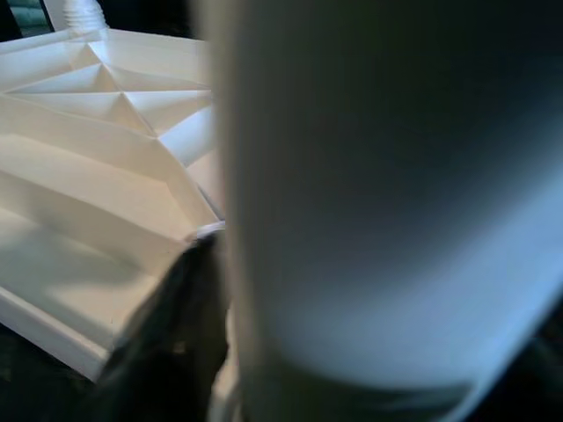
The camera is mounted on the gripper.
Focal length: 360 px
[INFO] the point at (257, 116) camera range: 5 cm.
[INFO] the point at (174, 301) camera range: 7 cm.
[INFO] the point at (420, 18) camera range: 4 cm.
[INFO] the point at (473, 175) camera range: 4 cm.
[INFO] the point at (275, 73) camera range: 4 cm.
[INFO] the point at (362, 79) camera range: 4 cm.
